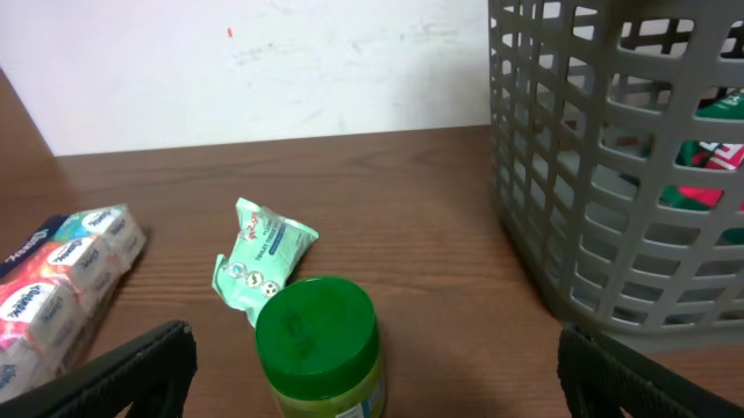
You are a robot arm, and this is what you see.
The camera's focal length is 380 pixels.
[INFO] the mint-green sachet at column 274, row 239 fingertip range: 25.8 centimeters
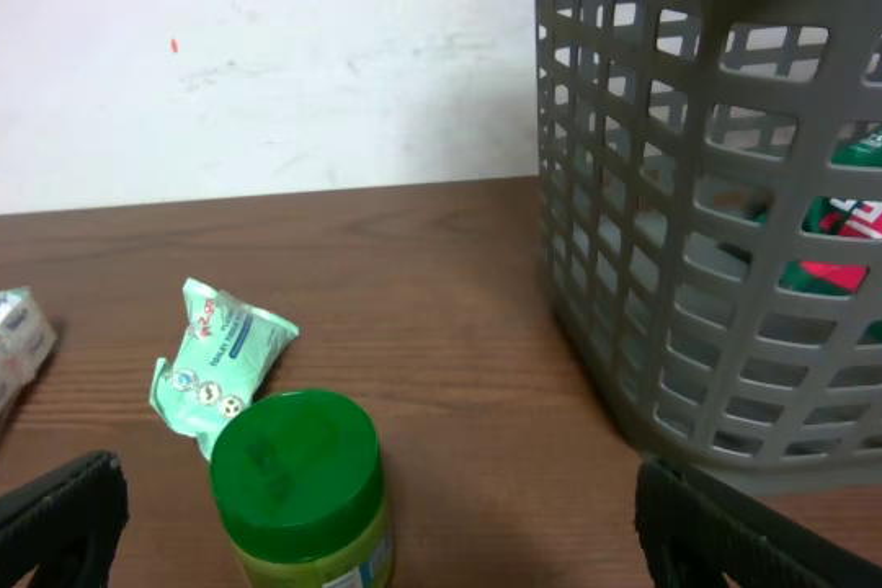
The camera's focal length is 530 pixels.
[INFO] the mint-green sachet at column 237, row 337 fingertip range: 25.8 centimeters
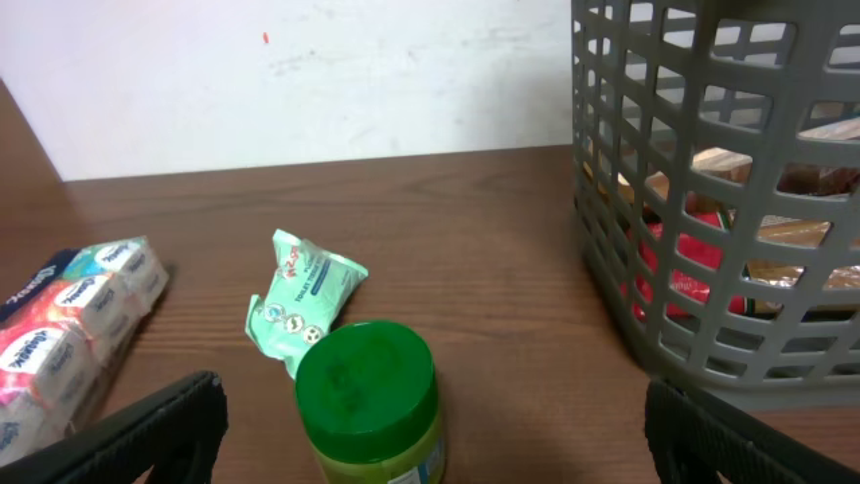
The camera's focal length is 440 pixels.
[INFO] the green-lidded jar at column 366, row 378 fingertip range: 11.6 centimeters
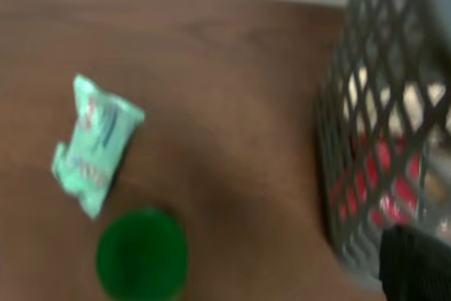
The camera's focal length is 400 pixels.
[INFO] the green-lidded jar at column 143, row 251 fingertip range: 20.3 centimeters
